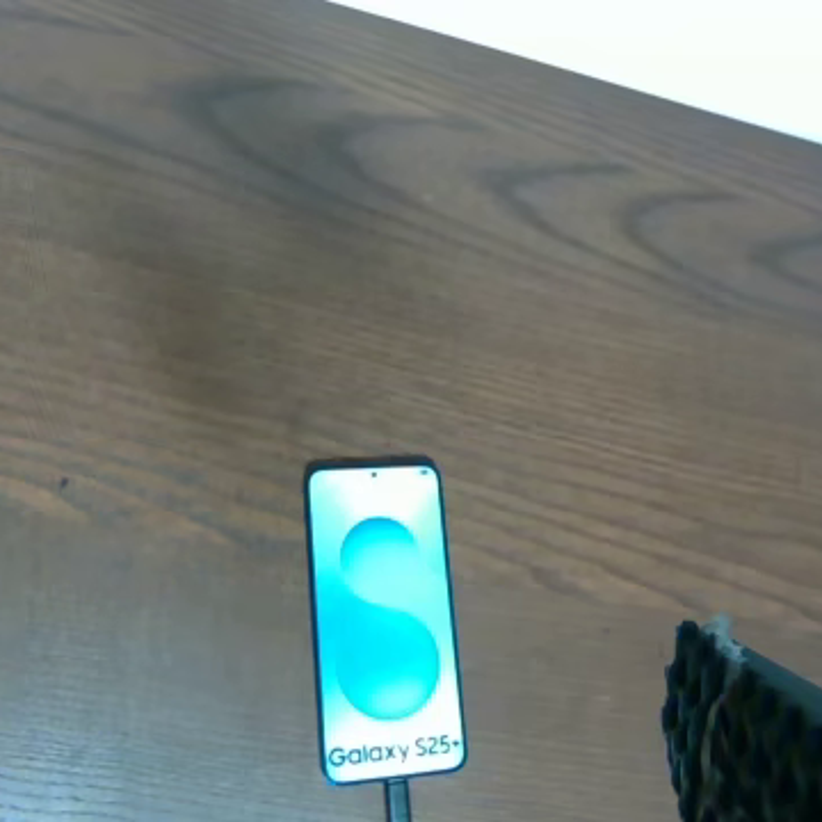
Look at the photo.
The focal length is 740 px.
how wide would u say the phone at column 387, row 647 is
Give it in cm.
Somewhere near 7.5cm.
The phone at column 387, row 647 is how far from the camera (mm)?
About 381mm.
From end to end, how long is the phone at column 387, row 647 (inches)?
Somewhere around 6.3in.
